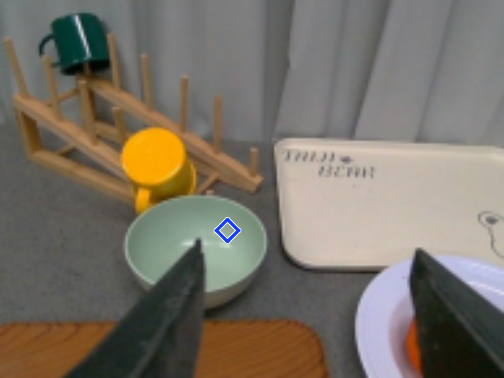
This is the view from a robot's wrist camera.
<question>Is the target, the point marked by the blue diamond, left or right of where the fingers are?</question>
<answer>left</answer>
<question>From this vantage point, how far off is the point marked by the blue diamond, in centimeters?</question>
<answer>49.2</answer>
